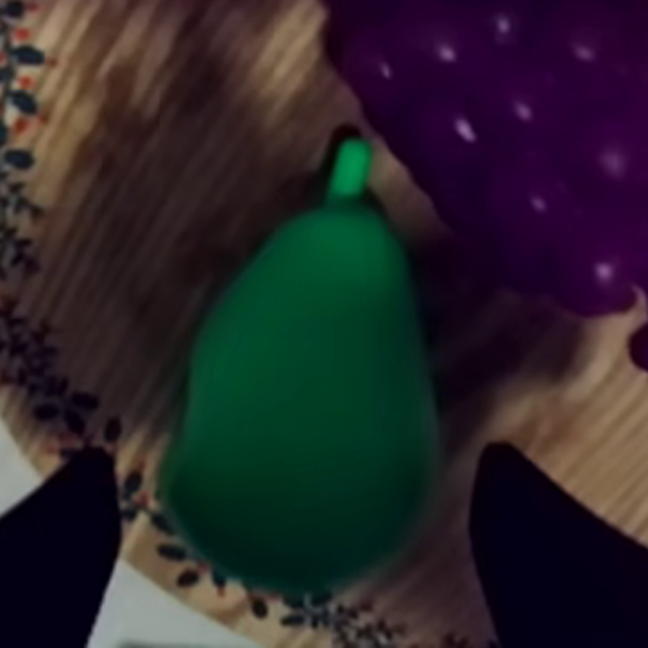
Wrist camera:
(1) Along its longest axis, how long is the green pear located at (310,414)?
Solution: The overall length of the green pear located at (310,414) works out to 8.0 cm.
(2) Which is the far one, the round wooden board located at (149,170) or the green pear located at (310,414)?
Solution: Depth comparison of the round wooden board located at (149,170) and the green pear located at (310,414): the farther is the round wooden board.
(3) I'm wondering whether the green pear located at (310,414) is less wide than 3 cm.
Solution: no
(4) Say how far the purple grapes located at (541,135) is from the round wooden board located at (149,170).
Solution: The distance separating the purple grapes located at (541,135) and the round wooden board located at (149,170) is roughly 9.1 cm.
